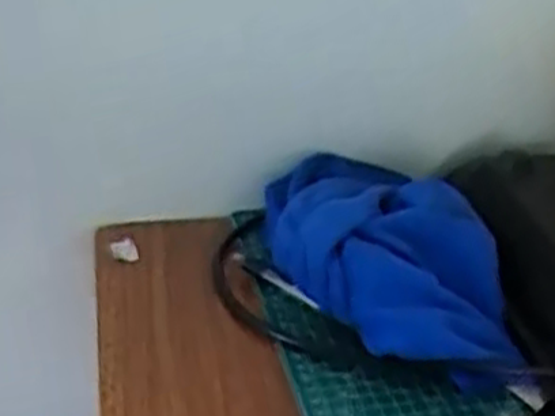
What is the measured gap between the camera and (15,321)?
910 millimetres

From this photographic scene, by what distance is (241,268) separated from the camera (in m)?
0.657

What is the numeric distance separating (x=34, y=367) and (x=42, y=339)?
0.194 feet

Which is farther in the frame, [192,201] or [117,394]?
[192,201]

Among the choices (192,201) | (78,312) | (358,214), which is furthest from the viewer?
(78,312)

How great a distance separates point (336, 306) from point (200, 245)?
128 mm

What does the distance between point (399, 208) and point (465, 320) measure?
0.081 metres

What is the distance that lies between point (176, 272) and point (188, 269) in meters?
0.011

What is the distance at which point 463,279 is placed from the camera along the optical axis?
0.630 m

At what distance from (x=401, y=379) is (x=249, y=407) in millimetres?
91

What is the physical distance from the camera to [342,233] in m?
0.591

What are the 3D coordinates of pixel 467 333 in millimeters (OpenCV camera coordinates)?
(113, 75, 572)

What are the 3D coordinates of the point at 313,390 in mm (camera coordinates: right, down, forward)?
(21, 107, 562)

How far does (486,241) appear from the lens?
0.620 meters

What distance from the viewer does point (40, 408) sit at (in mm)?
1030

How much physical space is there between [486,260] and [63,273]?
38.2 cm

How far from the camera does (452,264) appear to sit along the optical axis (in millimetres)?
619

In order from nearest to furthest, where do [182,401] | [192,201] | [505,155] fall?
1. [182,401]
2. [505,155]
3. [192,201]

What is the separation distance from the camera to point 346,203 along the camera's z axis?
0.617 metres

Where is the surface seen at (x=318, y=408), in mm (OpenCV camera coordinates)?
(24, 115, 551)

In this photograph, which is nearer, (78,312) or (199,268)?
(199,268)

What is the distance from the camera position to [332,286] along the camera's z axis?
603mm

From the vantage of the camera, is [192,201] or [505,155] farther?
[192,201]
